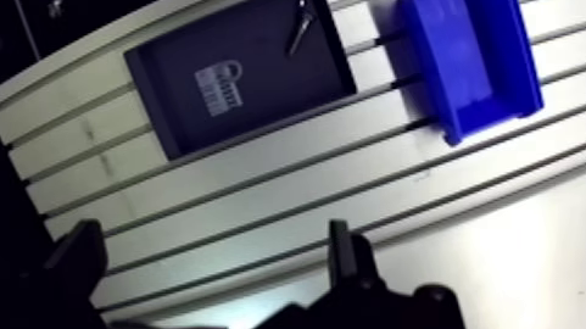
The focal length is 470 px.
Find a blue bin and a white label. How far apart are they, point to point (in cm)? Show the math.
Blue bin: at (462, 14), depth ~ 45.7 cm
White label: at (218, 77), depth ~ 47.4 cm
Offset across the image ~ 26.8 cm
Depth offset = 47.4 - 45.7 = 1.7 cm
Straight-line distance = sqrt(offset across the image**2 + depth offset**2) = sqrt(26.8**2 + 1.7**2) = 26.9 cm
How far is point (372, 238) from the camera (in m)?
0.551
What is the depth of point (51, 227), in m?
0.536
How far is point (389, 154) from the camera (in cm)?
51.3
